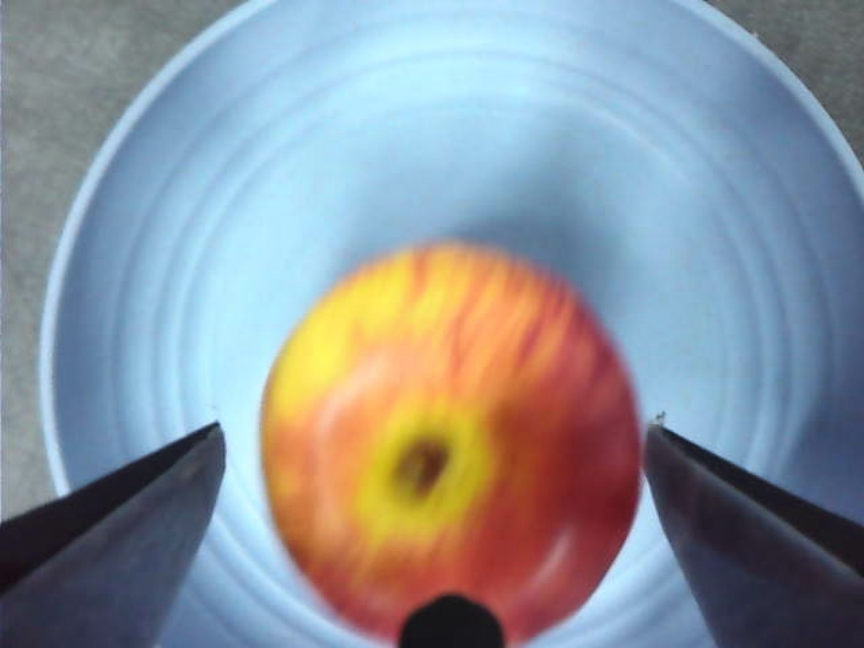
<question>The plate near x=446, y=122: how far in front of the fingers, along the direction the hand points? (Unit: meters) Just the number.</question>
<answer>0.055</answer>
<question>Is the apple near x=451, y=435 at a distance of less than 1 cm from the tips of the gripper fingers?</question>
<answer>no</answer>
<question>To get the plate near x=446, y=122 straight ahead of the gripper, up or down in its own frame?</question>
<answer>up</answer>
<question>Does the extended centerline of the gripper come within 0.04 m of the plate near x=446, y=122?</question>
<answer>no</answer>
